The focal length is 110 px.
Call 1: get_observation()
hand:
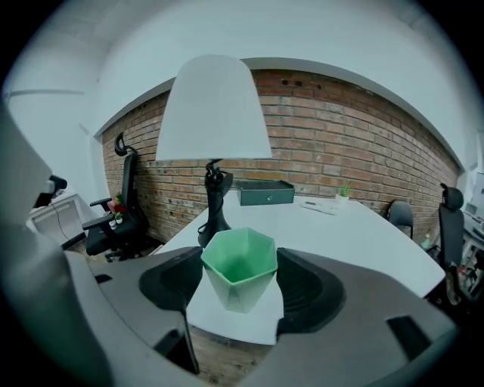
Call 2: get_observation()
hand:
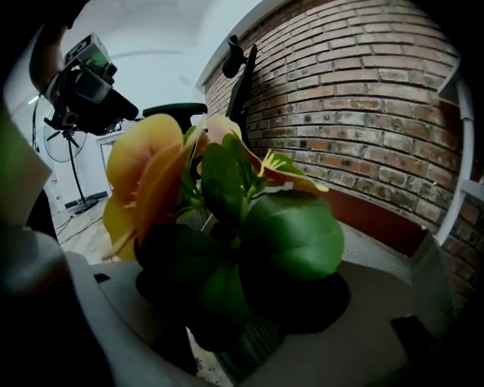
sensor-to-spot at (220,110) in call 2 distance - 1.064 m.
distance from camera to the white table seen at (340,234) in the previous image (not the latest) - 0.275 m.
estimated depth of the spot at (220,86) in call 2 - 0.966 m.
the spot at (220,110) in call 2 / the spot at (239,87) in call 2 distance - 0.800 m.
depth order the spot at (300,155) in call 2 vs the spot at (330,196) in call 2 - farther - The spot at (300,155) in call 2.
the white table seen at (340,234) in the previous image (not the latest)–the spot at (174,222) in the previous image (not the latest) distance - 1.111 m.
